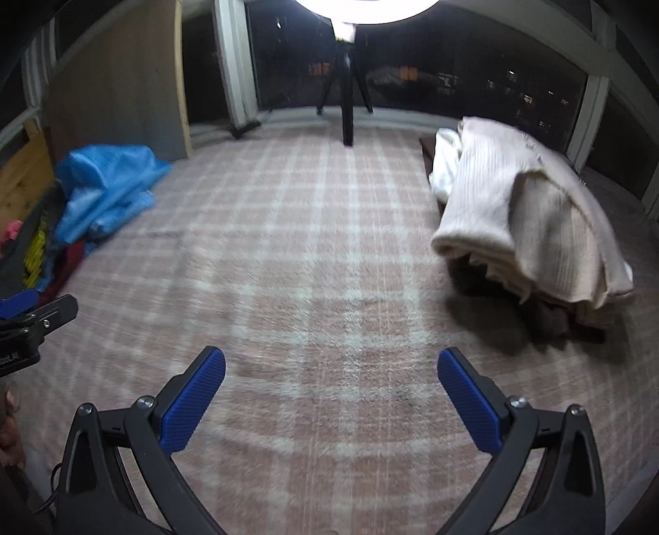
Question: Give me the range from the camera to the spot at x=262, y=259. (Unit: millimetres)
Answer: 251 millimetres, roughly.

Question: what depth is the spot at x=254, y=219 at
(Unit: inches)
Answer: About 11.6 inches from the camera.

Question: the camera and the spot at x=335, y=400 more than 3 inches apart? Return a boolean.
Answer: true

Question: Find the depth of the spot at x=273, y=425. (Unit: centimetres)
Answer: 15.5 centimetres, roughly.

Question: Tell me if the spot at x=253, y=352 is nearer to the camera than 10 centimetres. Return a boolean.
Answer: false

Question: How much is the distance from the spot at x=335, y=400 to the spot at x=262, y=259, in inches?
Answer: About 6.0 inches apart.

